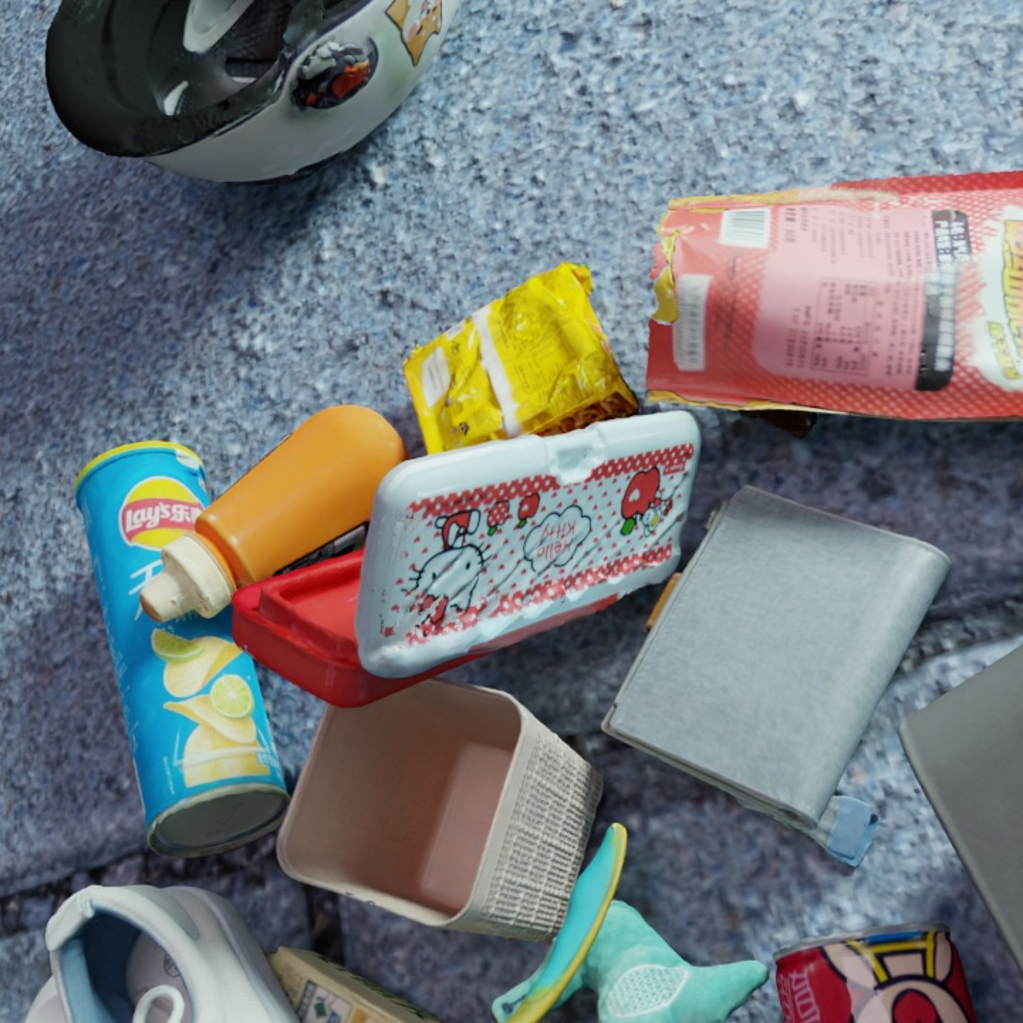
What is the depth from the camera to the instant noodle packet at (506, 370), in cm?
64.2
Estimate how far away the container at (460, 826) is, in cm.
54.3
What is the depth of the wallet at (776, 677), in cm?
55.2
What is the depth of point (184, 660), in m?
0.634
